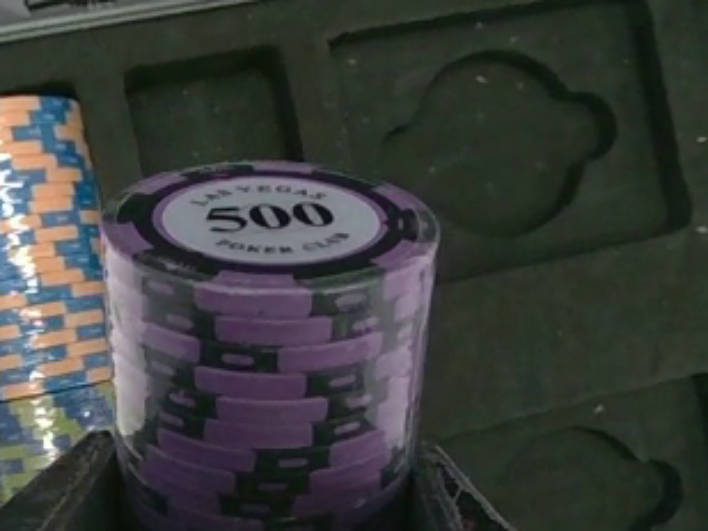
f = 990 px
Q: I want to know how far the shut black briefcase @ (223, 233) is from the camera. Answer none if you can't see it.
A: none
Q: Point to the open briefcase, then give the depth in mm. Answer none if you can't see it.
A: (530, 323), 266 mm
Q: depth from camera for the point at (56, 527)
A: 101 mm.
